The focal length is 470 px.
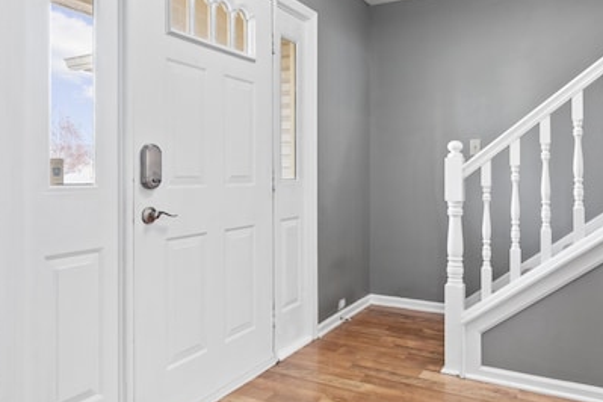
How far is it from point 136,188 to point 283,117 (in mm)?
1188

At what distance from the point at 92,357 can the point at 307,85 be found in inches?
76.3

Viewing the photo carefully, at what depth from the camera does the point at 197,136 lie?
2.20 meters

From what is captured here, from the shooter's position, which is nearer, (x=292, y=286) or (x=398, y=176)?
(x=292, y=286)

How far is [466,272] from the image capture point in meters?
3.61

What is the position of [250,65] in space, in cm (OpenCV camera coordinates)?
(-27, -74, 250)

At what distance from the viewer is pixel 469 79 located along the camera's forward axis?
350 cm

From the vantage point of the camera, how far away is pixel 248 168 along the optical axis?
2.55 m

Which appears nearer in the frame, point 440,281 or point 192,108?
point 192,108

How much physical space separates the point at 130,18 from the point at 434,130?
99.8 inches

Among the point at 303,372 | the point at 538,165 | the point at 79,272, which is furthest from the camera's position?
the point at 538,165

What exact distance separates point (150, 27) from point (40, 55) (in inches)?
18.9

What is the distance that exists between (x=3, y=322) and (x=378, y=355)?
2.01m

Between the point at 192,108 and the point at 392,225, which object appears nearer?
the point at 192,108

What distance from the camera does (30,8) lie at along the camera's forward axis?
155cm

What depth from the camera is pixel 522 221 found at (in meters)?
3.37

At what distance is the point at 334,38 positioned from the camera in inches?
130

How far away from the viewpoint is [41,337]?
1.67 m

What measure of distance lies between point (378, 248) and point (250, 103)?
1.96 meters

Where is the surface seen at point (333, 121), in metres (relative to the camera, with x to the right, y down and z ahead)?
(0.24, -0.58, 3.35)

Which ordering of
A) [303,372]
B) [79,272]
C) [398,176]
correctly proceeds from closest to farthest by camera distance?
1. [79,272]
2. [303,372]
3. [398,176]

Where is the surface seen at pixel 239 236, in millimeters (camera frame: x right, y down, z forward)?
(-316, 178, 2514)

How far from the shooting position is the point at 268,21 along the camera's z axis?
103 inches
